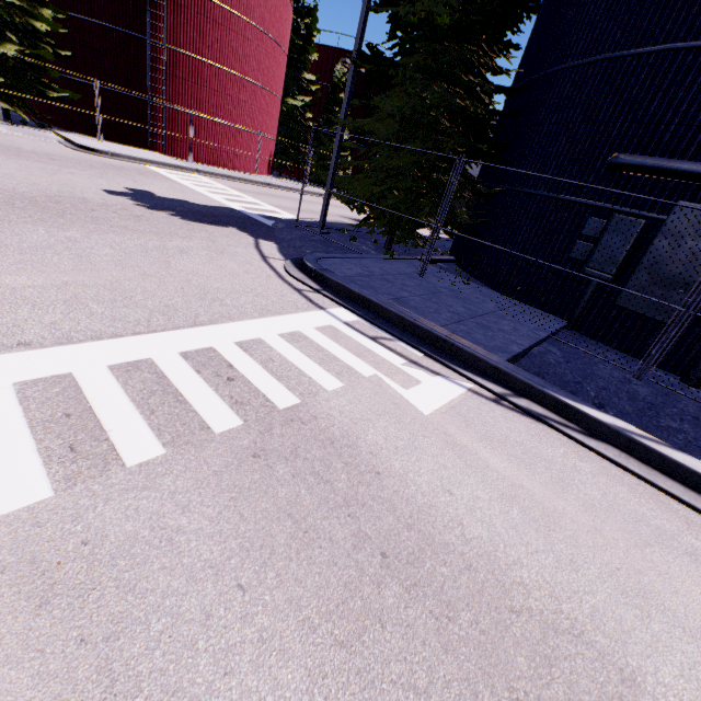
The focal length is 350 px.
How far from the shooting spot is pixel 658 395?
6.48 metres

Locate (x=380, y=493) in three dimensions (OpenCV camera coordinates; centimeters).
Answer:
(26, 121, 297)

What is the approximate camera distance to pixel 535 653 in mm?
2166

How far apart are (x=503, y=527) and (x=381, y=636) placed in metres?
1.47

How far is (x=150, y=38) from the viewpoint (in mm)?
21062

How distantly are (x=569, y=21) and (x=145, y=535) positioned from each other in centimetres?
1459

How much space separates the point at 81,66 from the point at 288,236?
22268 mm

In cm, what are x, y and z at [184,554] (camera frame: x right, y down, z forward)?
(-102, 126, 216)

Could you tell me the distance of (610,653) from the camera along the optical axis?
2.28 meters

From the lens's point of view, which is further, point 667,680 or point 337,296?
point 337,296

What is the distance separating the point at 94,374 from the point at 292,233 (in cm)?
896

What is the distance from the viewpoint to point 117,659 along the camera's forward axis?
1679mm

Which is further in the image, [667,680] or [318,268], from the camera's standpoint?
[318,268]

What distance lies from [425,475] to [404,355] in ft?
8.18

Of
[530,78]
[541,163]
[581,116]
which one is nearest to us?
[581,116]

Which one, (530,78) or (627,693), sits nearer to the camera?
(627,693)

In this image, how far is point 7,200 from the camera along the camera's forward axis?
735 centimetres

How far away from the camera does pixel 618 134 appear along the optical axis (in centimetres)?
817

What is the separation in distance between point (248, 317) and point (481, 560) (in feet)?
13.9

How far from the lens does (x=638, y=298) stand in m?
7.88

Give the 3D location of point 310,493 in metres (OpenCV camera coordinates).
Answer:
(-0.32, 1.14, 2.79)

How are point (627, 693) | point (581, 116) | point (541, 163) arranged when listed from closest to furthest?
point (627, 693) → point (581, 116) → point (541, 163)

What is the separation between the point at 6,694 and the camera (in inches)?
59.0
